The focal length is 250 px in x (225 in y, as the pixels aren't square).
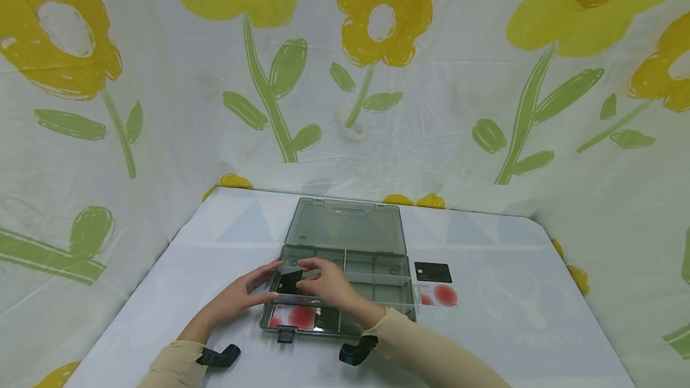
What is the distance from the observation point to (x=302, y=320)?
50.8cm

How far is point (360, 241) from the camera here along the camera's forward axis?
0.645m

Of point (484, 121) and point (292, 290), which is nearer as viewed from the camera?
point (292, 290)

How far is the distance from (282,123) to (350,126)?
170 mm

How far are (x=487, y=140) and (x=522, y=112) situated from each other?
9.2 centimetres

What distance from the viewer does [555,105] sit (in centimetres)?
55.3

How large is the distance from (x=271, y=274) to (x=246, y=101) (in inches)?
17.81

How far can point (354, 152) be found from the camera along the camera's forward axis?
2.238 feet

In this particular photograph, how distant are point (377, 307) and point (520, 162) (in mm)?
561

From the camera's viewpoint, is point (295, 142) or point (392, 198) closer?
point (295, 142)

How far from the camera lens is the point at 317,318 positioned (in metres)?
0.516

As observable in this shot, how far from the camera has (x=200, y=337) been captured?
42.4cm

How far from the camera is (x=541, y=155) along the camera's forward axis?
642mm

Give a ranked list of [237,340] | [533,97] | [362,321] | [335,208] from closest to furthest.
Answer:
[362,321] < [237,340] < [533,97] < [335,208]

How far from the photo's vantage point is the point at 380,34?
493mm

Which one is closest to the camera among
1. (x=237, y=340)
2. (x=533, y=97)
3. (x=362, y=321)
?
(x=362, y=321)

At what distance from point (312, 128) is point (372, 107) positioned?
6.46 inches

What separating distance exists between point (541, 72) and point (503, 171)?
0.266 m

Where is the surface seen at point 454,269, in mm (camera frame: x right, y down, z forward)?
(266, 210, 623)

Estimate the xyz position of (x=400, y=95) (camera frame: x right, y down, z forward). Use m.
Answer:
(0.120, -0.245, 0.568)

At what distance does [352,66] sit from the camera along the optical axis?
53.7 centimetres

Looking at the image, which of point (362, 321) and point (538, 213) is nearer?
point (362, 321)

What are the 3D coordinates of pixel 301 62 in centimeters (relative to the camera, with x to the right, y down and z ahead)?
(-9.6, -30.9, 53.7)
